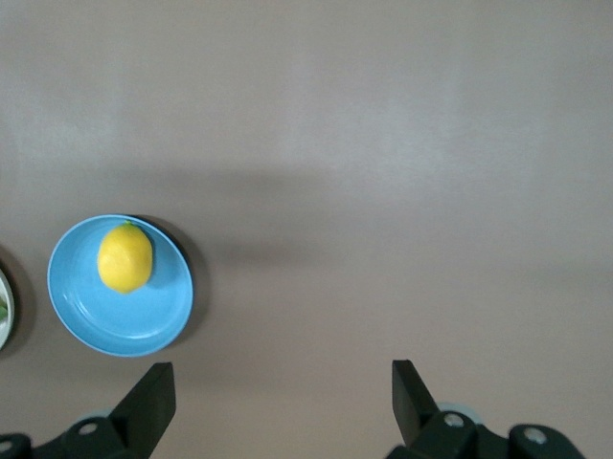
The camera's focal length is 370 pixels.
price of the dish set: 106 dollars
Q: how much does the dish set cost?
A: 106 dollars
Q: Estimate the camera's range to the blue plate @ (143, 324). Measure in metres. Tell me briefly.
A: Maybe 0.519 metres.
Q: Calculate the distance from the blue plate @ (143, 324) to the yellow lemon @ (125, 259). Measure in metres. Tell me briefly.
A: ~0.120 metres
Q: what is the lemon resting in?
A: a blue dish
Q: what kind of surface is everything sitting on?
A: it's a plain, smooth, greyish-beige surface with a slight sheen.
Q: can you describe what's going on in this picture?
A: a yellow lemon sits in a round blue dish on a plain greyish surface, with part of a white dish holding something green cut off at the left edge. two black gripper fingers reach in from the bottom of the view. the rest of the surface is empty.
